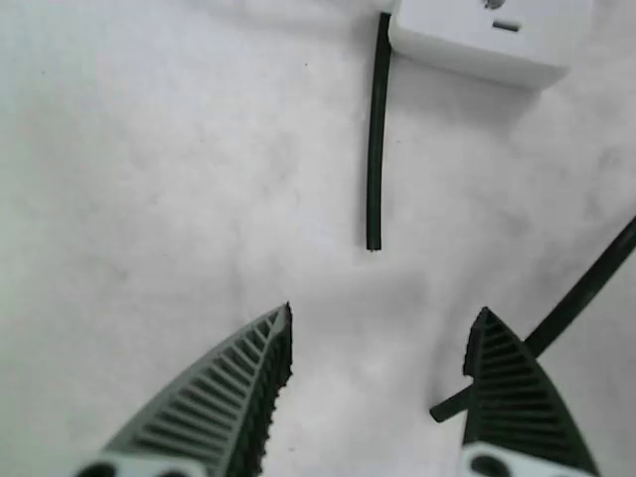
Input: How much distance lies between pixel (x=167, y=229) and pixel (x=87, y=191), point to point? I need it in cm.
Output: 2.7 cm.
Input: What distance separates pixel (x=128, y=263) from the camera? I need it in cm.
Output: 14.1 cm.
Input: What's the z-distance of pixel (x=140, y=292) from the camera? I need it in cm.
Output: 14.1 cm.
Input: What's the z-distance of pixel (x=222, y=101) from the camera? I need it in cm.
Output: 13.1 cm.
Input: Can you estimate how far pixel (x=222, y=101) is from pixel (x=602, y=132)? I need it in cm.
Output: 10.4 cm.
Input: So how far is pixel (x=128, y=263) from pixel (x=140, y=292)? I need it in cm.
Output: 1.0 cm.
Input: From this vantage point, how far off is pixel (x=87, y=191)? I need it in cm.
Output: 13.9 cm.
